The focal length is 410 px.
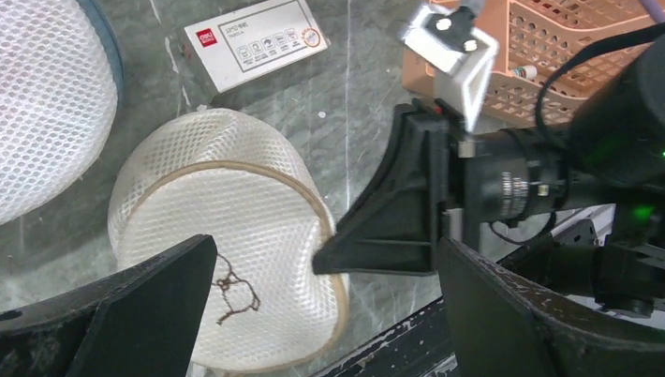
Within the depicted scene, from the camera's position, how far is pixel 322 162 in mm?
390

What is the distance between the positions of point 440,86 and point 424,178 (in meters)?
0.055

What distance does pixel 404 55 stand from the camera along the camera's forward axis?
1.465 feet

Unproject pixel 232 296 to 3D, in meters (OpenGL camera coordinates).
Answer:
(-0.068, -0.073, -0.274)

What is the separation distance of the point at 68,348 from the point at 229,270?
8.08 inches

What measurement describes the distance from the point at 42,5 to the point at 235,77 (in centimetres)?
14.6

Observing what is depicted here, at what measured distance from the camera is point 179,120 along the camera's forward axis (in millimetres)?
314

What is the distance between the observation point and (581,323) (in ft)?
0.230

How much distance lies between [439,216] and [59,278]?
267 mm

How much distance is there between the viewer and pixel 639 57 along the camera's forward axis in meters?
0.175

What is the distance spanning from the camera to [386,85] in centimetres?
43.4

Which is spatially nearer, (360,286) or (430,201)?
(430,201)

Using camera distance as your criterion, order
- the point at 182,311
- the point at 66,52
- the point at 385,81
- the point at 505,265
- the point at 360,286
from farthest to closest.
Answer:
the point at 505,265 → the point at 385,81 → the point at 360,286 → the point at 66,52 → the point at 182,311

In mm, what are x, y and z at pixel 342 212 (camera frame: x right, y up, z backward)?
(10, -23, -394)

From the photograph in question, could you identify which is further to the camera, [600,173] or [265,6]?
[265,6]

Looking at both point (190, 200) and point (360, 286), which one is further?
point (360, 286)

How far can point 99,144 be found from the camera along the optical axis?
236 mm

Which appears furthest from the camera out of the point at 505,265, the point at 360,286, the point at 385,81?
the point at 505,265

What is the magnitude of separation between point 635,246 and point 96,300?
0.934 feet

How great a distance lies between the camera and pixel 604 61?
1.620 feet

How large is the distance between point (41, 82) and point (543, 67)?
526 millimetres

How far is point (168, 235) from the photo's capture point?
0.888 ft

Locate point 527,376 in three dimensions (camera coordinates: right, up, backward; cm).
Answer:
(3.8, -3.6, -7.6)
